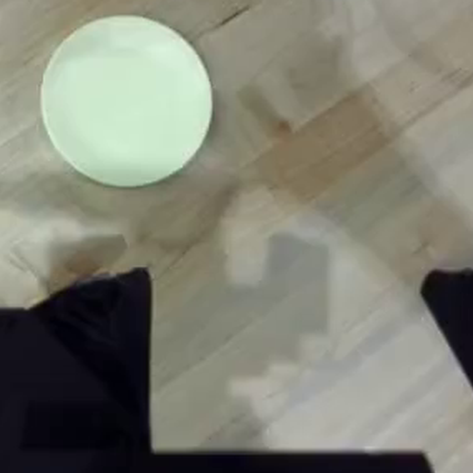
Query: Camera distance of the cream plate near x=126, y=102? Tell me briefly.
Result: The cream plate near x=126, y=102 lies at roughly 41.0 cm from the camera.
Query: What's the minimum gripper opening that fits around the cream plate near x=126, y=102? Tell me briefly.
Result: The width of the cream plate near x=126, y=102 is 11.6 cm.
